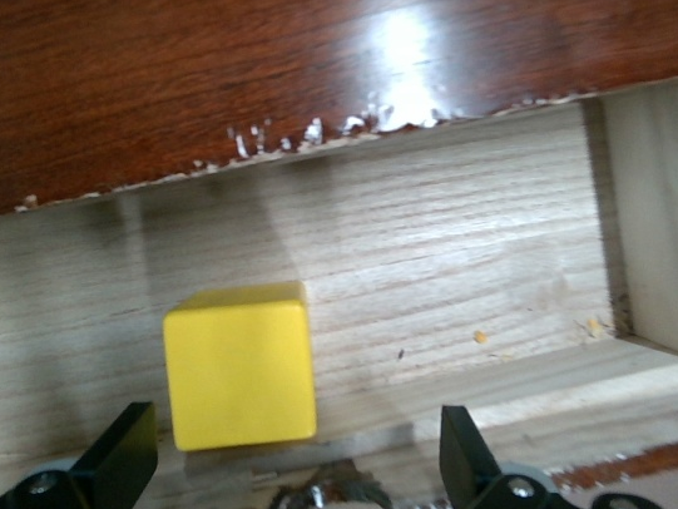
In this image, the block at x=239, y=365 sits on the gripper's left.
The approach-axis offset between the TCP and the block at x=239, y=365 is 5 millimetres.
